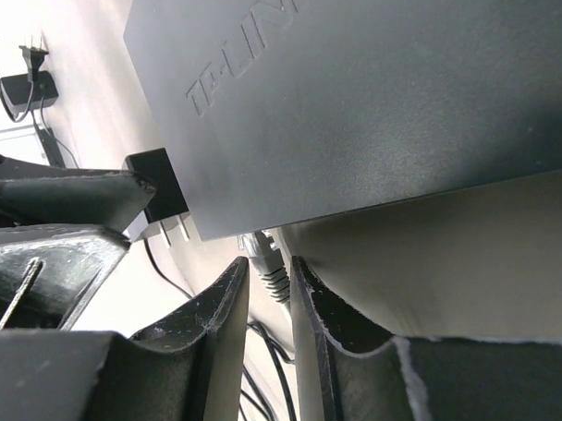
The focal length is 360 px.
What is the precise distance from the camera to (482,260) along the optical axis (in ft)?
0.298

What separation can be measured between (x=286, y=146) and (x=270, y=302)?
0.118 m

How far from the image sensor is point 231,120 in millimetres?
111

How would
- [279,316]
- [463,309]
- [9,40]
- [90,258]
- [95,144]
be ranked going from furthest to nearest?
[9,40], [95,144], [279,316], [90,258], [463,309]

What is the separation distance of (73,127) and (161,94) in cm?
42.6

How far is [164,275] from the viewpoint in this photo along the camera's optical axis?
14.07 inches

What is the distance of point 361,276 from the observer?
129mm

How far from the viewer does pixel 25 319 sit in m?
0.159

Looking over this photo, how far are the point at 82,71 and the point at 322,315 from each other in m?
0.366

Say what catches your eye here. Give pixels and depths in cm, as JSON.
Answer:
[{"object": "plug", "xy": [260, 249], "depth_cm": 14.5}]

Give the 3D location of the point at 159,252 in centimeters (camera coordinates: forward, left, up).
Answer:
(34.4, 11.6, -4.0)

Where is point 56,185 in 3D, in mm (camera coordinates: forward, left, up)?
(153, 96, 11)

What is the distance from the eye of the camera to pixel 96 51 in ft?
0.950

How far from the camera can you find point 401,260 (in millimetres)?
112

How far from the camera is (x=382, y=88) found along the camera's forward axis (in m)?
0.066

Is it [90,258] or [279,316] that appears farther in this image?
[279,316]

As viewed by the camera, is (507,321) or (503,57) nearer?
(503,57)

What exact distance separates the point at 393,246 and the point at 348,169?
0.044 meters
